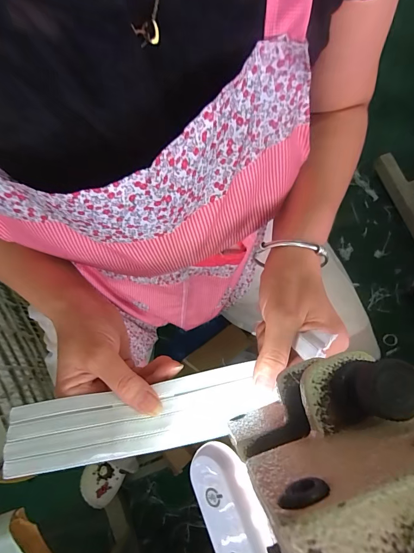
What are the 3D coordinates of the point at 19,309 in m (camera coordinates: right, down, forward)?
(-0.479, 0.089, 0.832)

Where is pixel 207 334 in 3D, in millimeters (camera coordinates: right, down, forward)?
(1, 174, 961)

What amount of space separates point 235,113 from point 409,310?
46.62 inches

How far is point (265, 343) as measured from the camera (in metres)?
0.244

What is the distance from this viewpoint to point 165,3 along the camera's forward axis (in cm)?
19.1

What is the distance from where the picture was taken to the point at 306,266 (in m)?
0.272

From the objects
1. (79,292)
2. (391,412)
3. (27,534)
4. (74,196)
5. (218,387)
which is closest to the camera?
(391,412)

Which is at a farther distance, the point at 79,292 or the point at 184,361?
the point at 184,361

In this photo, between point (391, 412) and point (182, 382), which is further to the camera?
point (182, 382)

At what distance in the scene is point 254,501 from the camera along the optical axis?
15.8cm

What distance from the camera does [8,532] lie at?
13.03 inches

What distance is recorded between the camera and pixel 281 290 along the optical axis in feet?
0.835

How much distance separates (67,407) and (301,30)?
297 millimetres

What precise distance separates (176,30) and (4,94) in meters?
0.104

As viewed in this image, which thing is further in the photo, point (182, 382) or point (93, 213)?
point (182, 382)

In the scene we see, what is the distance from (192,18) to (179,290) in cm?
32.4

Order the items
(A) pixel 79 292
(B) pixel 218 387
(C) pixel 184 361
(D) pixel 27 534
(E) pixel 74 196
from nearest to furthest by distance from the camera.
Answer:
(E) pixel 74 196 → (B) pixel 218 387 → (A) pixel 79 292 → (D) pixel 27 534 → (C) pixel 184 361

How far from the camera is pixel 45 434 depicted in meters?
0.242

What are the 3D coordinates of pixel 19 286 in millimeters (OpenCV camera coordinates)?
(-179, 11, 312)

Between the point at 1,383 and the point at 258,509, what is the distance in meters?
0.576

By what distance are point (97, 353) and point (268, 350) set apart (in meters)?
0.132

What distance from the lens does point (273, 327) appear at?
24.3 centimetres

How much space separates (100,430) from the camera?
239 millimetres
